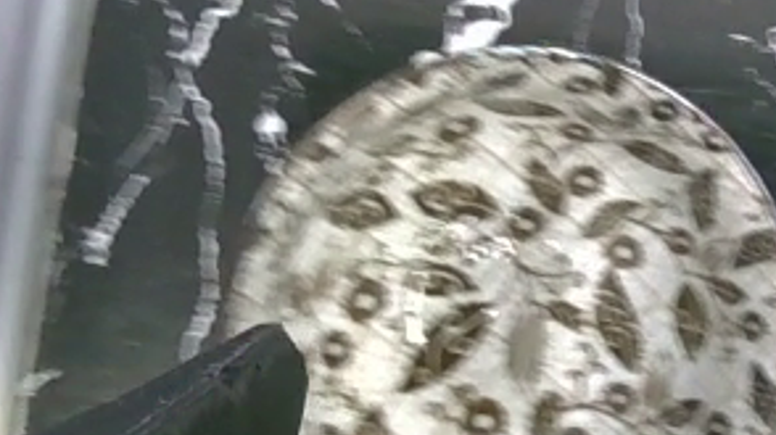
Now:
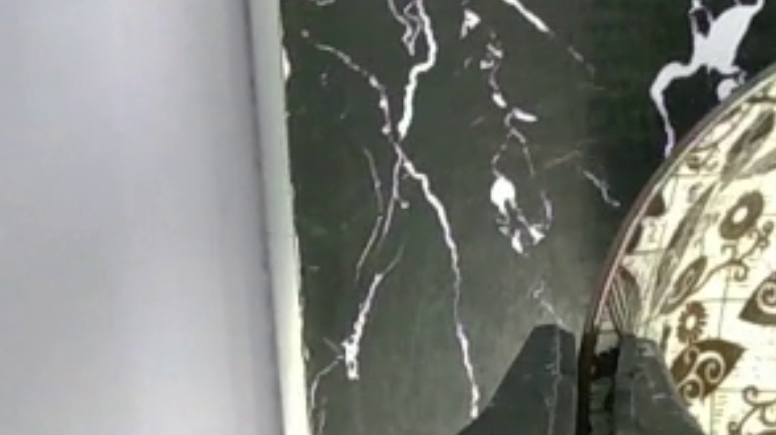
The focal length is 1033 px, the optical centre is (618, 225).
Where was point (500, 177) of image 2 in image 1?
[272, 112]
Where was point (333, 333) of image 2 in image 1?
[88, 221]
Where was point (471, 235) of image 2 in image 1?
[240, 157]
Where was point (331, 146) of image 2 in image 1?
[124, 61]
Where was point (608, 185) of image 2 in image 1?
hidden
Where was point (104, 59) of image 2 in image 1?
out of view
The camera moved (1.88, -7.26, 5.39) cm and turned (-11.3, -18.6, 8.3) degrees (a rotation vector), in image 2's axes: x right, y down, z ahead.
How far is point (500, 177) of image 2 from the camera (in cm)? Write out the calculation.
Same point in image 1: (272, 112)
Lens distortion: small
Without the rotation = (272, 112) rotated by (11.3, 18.6, -8.3) degrees = (586, -63)
Shift in y = -63 - 177 = -240 px
Pixels from centre = -63 - 225 = -288 px
Depth = (focal length * move down - pixels from centre * move ahead) / shift = (1033 * (-7.26) - (-288) * 5.39) / (-240) = (-7499.58 - (-1552.32)) / (-240) = -5947.26 / (-240) = 24.8 cm
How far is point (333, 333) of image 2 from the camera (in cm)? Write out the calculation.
Same point in image 1: (88, 221)
Lens distortion: small
Without the rotation = (88, 221) rotated by (11.3, 18.6, -8.3) degrees = (448, 72)
Shift in y = 72 - 333 = -261 px
Pixels from centre = 72 - 225 = -153 px
Depth = (focal length * move down - pixels from centre * move ahead) / shift = (1033 * (-7.26) - (-153) * 5.39) / (-261) = (-7499.58 - (-824.67)) / (-261) = -6674.91 / (-261) = 25.6 cm
